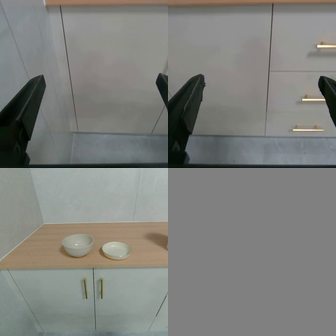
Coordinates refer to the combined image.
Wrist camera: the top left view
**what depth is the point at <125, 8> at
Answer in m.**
That's 0.341 meters.

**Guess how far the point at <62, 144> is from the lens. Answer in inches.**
About 24.2 inches.

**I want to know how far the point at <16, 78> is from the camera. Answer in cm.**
That's 27.1 centimeters.

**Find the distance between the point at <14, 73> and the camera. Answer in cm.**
I'd estimate 26.3 centimeters.

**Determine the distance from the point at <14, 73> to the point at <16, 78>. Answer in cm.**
Just about 1.2 centimeters.

